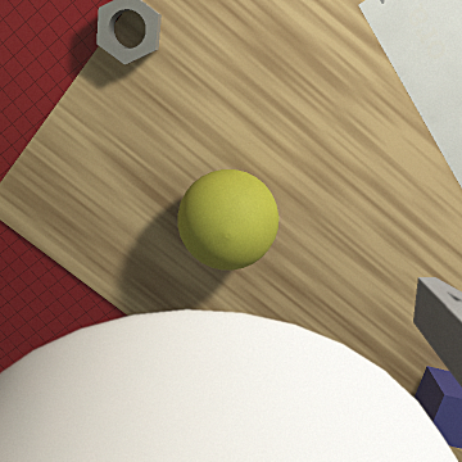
am i left of the block at pixel (x=451, y=410)

Yes

am i left of the nut

No

am i left of the ball

Yes

am i left of the spot at pixel (x=424, y=236)

Yes

How far should I advance the hand so its fingertips are level with the ball?

~175 mm

What distance along the pointing axis separates the jaws from the nut?

~220 mm

